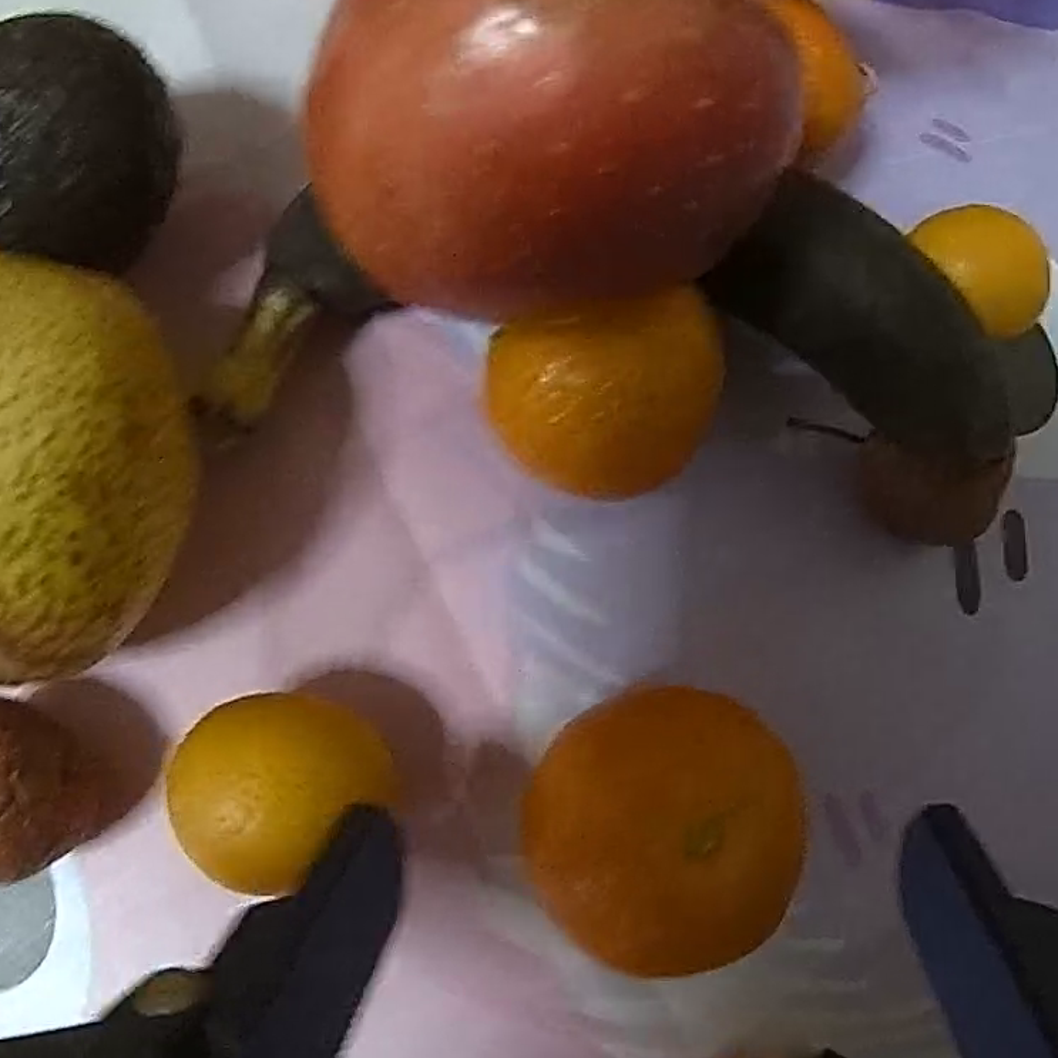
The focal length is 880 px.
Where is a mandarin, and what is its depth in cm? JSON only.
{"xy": [662, 832], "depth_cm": 12.0}
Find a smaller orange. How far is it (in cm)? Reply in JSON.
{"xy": [269, 791], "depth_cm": 11.5}
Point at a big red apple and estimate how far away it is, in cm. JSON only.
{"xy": [548, 87], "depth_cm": 7.9}
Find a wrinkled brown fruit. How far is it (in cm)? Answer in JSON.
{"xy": [2, 791], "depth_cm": 10.3}
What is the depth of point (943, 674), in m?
0.17
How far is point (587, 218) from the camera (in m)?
0.09
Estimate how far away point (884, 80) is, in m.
0.20
